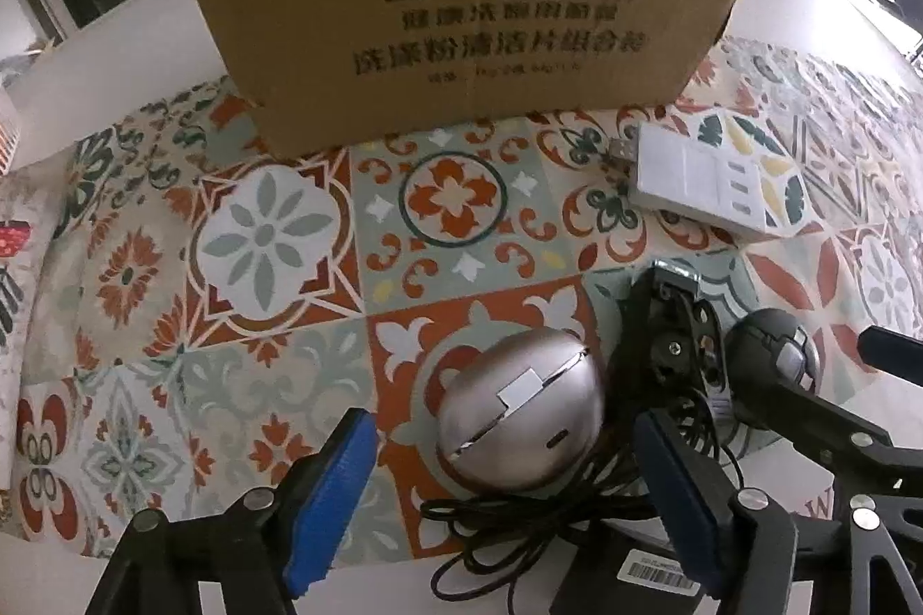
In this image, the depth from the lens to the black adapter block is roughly 0.114 m.
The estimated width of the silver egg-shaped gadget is 0.062 m.
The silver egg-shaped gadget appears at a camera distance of 0.136 m.
